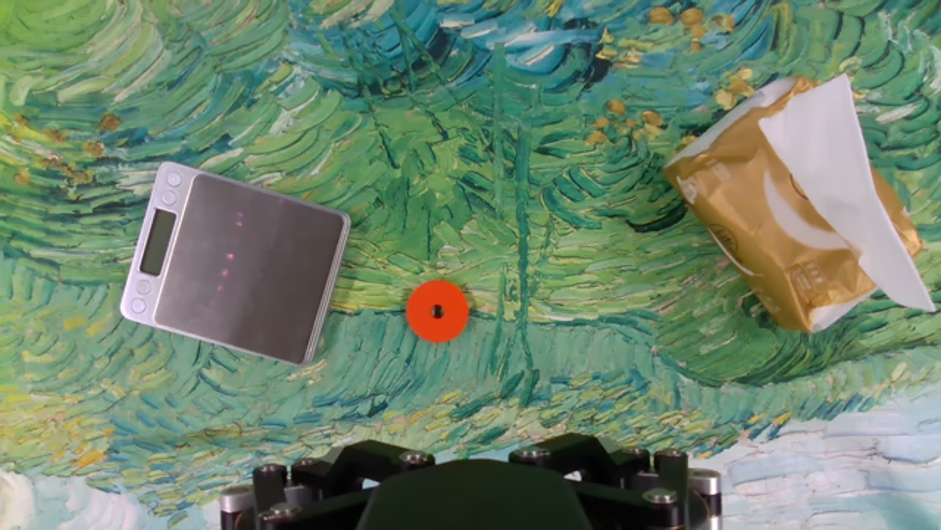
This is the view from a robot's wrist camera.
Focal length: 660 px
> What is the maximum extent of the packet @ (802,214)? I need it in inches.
I'd say 5.6 in.
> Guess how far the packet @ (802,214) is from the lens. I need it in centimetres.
That's 37.8 cm.
